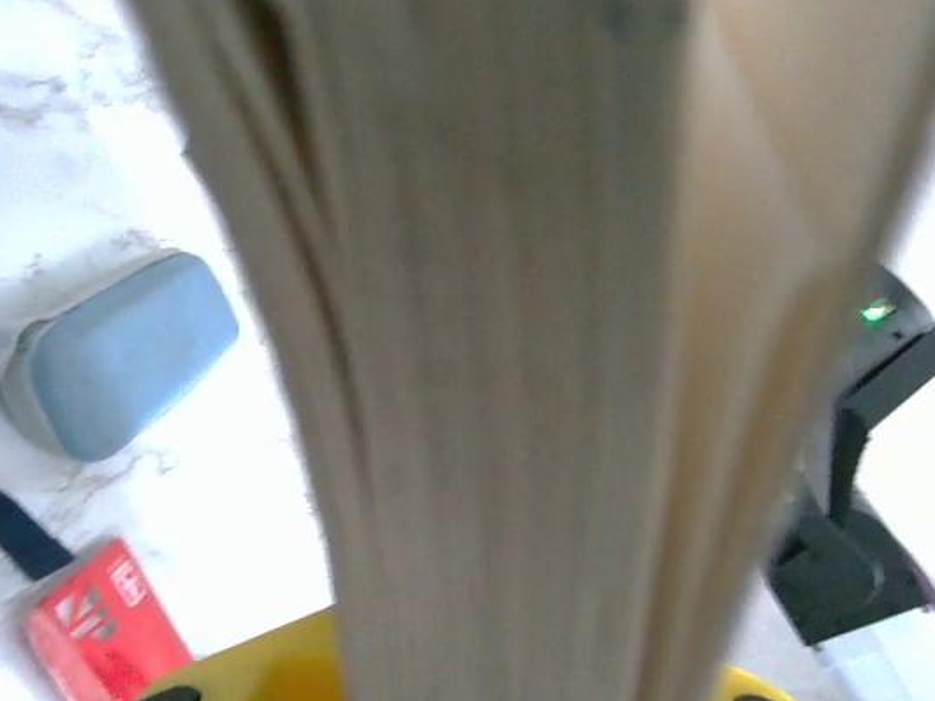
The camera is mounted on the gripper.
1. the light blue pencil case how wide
Probably around 3 inches.
